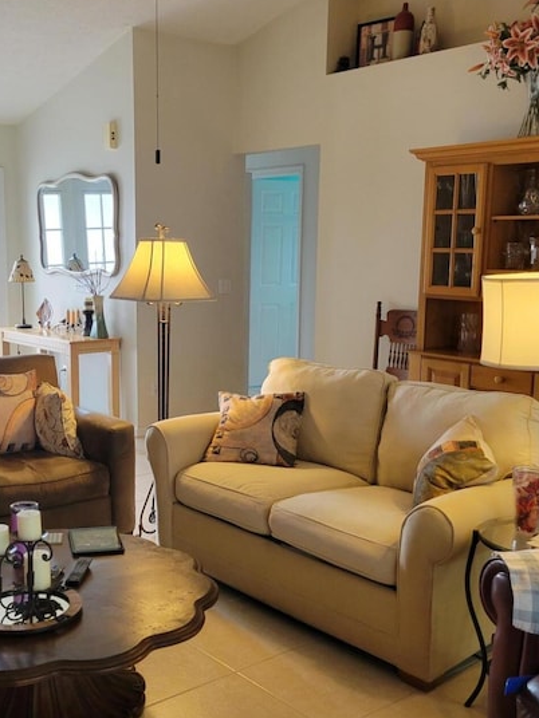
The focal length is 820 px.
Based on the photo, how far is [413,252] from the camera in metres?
5.12

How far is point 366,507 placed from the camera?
2934 mm

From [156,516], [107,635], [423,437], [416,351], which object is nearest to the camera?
[107,635]

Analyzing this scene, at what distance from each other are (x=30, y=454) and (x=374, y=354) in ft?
8.21

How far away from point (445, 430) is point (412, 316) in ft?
6.66

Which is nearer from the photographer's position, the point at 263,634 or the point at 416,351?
the point at 263,634

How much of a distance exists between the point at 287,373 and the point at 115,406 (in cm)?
254

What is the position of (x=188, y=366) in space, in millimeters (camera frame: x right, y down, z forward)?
(-611, 57, 6099)

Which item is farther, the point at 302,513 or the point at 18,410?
the point at 18,410

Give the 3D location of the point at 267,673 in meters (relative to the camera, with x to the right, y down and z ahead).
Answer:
(-0.01, 1.05, 2.70)

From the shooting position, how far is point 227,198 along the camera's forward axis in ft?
20.4

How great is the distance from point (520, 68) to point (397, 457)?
7.11 ft

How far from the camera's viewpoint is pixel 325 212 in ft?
18.4

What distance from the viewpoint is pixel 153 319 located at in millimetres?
5793

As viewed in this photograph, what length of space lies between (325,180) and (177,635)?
159 inches

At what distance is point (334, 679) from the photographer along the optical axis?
2678 millimetres

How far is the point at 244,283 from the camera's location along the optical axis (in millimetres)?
6410

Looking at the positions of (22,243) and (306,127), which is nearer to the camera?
(306,127)

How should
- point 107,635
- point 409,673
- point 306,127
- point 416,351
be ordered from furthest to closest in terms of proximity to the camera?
point 306,127 → point 416,351 → point 409,673 → point 107,635

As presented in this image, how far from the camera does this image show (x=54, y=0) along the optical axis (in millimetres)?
5011

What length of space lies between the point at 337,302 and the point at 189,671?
3.33 metres

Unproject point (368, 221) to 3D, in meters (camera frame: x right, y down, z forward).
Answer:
(0.63, -0.88, 5.36)

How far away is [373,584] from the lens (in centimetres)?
268
